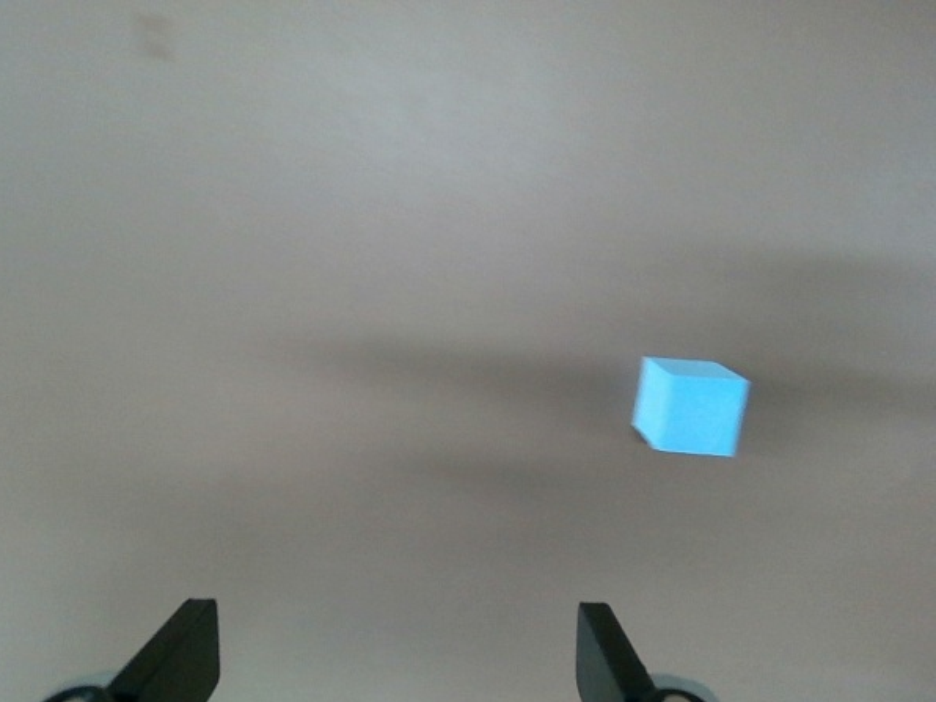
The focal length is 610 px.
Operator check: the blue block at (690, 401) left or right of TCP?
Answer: Right.
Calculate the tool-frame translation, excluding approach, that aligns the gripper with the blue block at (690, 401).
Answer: Right 19.0 centimeters and up 2.6 centimeters.
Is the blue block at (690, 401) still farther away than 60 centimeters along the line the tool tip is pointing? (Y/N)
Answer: N
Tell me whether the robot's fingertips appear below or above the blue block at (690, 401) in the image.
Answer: Below.
